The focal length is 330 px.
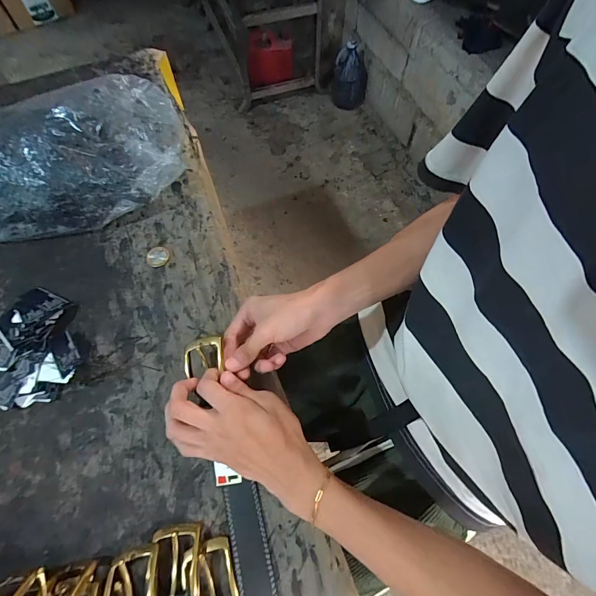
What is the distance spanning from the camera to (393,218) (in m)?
1.429

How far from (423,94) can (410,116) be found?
11.7 centimetres

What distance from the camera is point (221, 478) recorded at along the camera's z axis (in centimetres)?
34.4

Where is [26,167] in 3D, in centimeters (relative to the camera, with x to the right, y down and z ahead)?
(-31.7, -15.4, 37.9)

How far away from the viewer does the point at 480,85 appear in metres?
1.104

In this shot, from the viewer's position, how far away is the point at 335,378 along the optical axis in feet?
1.600

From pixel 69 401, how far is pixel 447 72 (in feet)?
4.726

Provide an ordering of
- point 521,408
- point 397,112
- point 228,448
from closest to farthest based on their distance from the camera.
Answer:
point 521,408 → point 228,448 → point 397,112

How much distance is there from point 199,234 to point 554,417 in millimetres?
415

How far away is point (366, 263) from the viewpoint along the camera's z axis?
372mm

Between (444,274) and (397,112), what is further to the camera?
(397,112)

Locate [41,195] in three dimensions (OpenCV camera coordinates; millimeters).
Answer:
(-306, -124, 389)

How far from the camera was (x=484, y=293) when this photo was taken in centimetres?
28.0

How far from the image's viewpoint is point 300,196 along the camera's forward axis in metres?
1.438

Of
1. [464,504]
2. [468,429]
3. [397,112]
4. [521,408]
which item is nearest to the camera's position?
[521,408]

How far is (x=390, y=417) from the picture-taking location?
424 mm

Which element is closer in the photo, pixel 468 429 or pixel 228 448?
pixel 228 448

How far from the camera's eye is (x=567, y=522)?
0.258 metres

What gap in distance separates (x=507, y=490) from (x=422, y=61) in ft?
4.904

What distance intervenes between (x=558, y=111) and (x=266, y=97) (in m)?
1.685

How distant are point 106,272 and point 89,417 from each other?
0.586ft

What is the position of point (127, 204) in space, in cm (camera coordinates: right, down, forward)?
(-22.9, -12.7, 43.9)

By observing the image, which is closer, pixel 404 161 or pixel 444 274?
pixel 444 274
